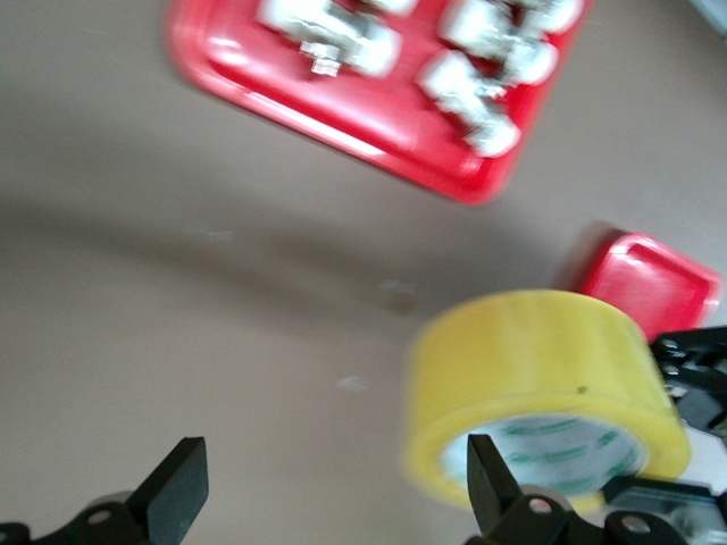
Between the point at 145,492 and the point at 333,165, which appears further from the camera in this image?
the point at 333,165

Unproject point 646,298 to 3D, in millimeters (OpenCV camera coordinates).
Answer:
(436, 32, 681)

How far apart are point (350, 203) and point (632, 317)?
1.679ft

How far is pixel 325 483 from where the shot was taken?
582mm

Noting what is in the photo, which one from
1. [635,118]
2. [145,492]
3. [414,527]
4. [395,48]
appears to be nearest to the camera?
[145,492]

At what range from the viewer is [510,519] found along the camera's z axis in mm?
100

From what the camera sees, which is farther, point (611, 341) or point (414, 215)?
point (414, 215)

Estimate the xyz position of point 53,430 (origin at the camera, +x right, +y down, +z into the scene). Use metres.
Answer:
(-0.308, 0.151, 0.429)

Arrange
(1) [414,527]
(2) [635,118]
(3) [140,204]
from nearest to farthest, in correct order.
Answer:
1. (3) [140,204]
2. (2) [635,118]
3. (1) [414,527]

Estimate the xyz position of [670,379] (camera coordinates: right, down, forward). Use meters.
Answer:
(0.206, 0.069, 0.296)

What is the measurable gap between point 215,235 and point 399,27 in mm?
258

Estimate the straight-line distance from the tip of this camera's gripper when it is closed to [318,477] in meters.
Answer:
0.46

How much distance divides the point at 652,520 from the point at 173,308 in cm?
41.7

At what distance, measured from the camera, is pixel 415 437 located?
0.938ft

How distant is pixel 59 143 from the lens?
34.7cm

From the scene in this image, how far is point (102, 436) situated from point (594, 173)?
64.2 centimetres

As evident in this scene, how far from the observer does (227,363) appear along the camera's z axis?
47.0 centimetres

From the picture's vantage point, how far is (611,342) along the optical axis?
271mm

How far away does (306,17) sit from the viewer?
1.149 feet

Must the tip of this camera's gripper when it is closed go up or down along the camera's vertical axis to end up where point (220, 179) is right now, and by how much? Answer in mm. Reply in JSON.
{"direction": "up", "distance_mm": 151}

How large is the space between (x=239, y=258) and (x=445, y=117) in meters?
0.26

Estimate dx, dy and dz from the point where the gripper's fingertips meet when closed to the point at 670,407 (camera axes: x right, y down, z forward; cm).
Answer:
(18.9, 1.4, 9.2)

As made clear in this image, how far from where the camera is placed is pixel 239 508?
0.55 m

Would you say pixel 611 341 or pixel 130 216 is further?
pixel 130 216

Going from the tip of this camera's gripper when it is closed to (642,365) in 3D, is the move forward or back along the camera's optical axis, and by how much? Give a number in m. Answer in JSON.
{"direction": "forward", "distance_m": 0.102}

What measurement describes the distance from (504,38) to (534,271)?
0.29 metres

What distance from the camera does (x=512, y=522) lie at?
9.8cm
